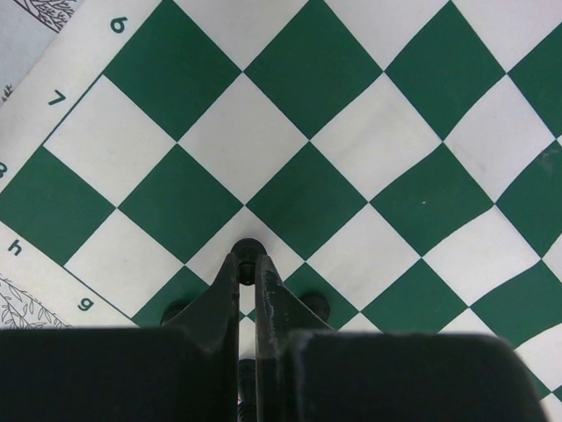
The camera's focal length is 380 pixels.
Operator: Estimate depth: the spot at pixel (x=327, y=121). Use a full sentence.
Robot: The distance from the camera to the spot at pixel (x=327, y=121) is 152mm.
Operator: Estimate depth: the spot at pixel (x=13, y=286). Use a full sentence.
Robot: The distance from the camera to the spot at pixel (x=13, y=286) is 157mm.
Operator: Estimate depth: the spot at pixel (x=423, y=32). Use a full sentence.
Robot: The distance from the camera to the spot at pixel (x=423, y=32) is 147mm.
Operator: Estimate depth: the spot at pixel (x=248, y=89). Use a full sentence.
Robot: The distance from the camera to the spot at pixel (x=248, y=89) is 145mm.
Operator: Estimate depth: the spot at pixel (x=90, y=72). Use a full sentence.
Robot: The distance from the camera to the spot at pixel (x=90, y=72) is 137mm.
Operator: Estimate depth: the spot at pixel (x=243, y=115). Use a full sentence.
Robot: The distance from the camera to the spot at pixel (x=243, y=115) is 148mm.
